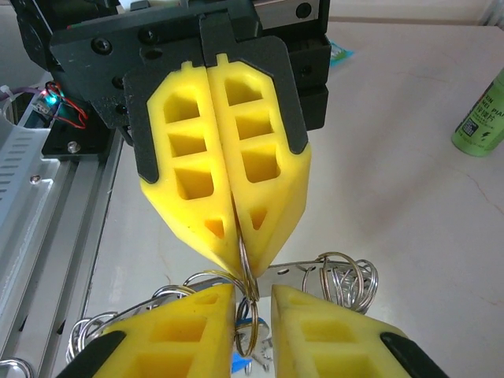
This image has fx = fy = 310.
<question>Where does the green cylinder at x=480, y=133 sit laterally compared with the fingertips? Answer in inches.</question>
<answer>right 10.6 in</answer>
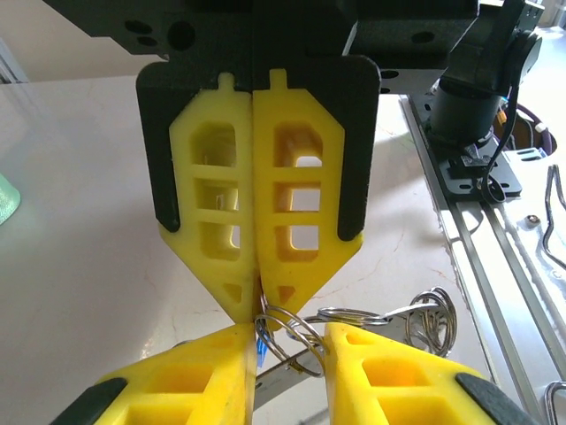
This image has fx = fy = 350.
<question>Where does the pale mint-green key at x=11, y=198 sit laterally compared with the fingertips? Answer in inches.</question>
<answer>left 11.9 in</answer>
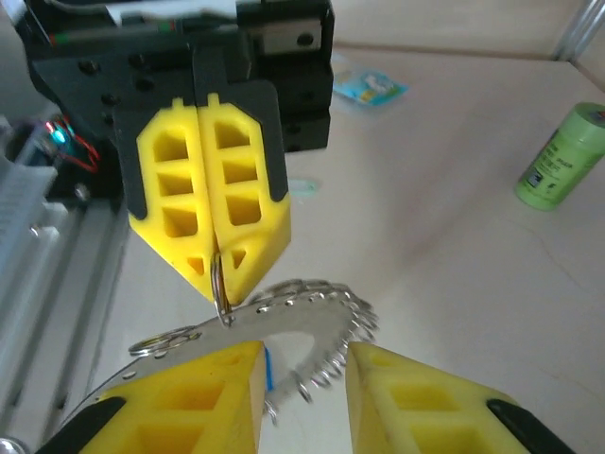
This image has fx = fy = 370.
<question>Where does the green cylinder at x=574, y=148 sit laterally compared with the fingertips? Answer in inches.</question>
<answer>right 10.3 in</answer>
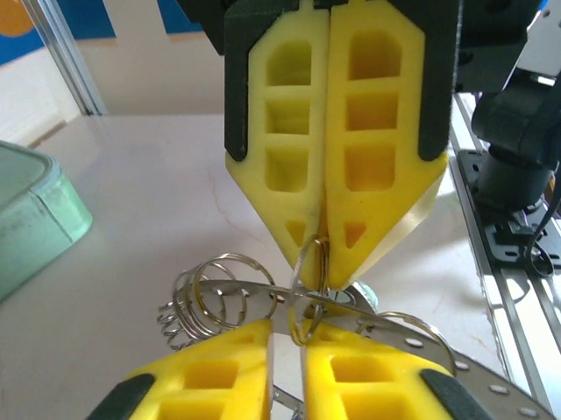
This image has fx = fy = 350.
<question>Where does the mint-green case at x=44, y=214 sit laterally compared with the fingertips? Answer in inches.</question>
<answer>left 10.3 in</answer>
